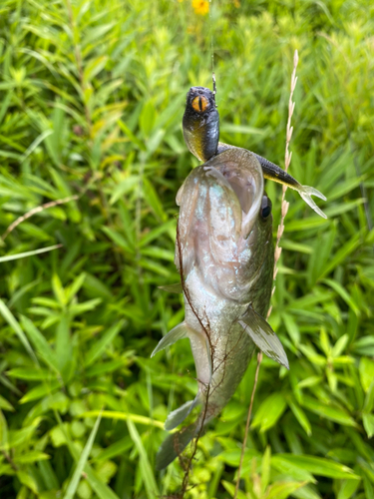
With the gripper opened to 3 centimetres, will the green leaf at pixel (319, 466) fit between the fingers? True or false?
True.
